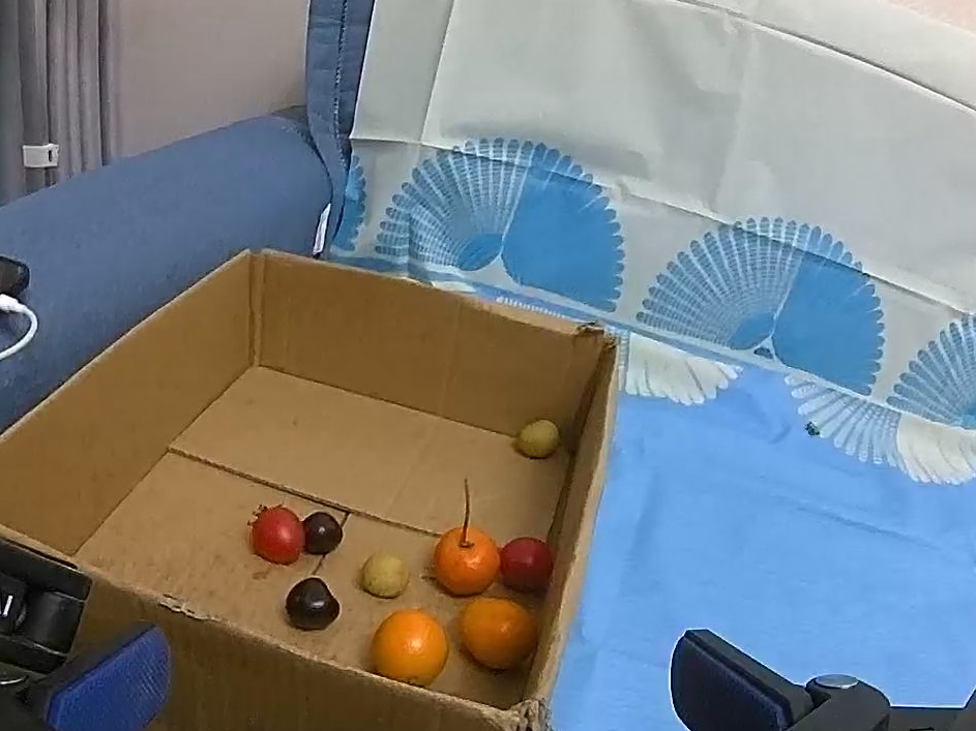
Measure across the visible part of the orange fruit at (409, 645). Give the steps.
True size ≈ 3.7 cm
Edges: (374, 636), (447, 655)
Size in the image = √((447 - 374)² + (655 - 636)²) = 75 px
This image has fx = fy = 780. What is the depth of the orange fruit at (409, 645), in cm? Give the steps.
Distance from the camera = focal length · true size / size in the image = 780 · 3.7 / 75 = 38.5 cm
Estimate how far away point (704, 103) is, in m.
0.690
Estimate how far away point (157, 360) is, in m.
0.475
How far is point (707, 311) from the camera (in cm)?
76.4
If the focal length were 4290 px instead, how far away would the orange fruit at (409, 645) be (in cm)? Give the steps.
Distance from the camera = focal length · true size / size in the image = 4290 · 3.7 / 75 = 211.6 cm
